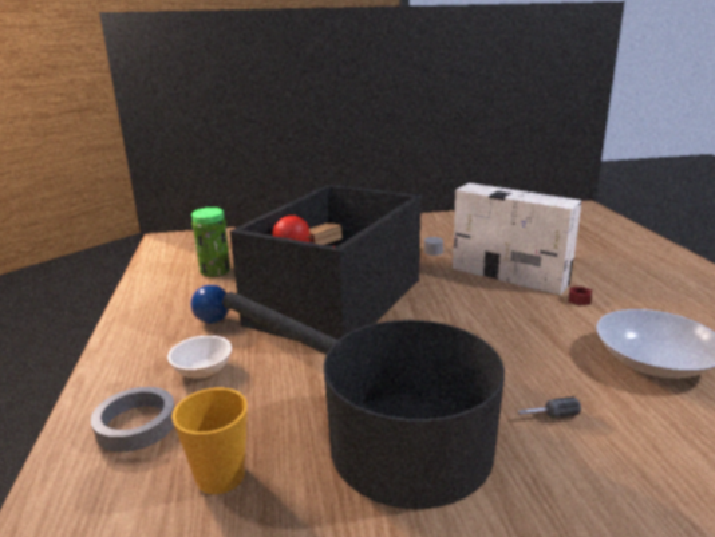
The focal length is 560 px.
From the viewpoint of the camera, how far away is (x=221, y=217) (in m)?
1.103

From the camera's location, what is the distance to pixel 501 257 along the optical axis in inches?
42.24

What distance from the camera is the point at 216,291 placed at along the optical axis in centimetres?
93.4

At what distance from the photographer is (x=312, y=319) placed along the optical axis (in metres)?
0.866

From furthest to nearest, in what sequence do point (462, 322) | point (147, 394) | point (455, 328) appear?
point (462, 322) → point (147, 394) → point (455, 328)

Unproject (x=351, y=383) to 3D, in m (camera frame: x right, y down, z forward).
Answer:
(-0.008, 0.146, 0.716)

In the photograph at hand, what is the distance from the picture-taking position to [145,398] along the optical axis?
2.462ft

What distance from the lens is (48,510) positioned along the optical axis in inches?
23.50

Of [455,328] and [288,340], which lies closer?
[455,328]

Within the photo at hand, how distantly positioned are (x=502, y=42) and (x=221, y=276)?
2.818 feet

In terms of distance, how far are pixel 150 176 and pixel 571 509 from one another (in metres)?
1.130

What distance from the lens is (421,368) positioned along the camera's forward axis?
74.2cm

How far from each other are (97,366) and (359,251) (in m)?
0.430

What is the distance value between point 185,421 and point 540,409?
0.426 m

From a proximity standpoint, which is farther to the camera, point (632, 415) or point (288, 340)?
point (288, 340)

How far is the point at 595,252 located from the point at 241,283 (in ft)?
2.493

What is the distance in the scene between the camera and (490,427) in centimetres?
58.6

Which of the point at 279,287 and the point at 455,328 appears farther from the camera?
the point at 279,287

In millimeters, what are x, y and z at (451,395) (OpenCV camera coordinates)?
(123, 166, 736)

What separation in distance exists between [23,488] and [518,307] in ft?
2.513

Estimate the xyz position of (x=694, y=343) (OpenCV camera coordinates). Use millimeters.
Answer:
(496, 111, 833)

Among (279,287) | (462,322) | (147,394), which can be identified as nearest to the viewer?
(147,394)

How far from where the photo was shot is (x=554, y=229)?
0.991 m
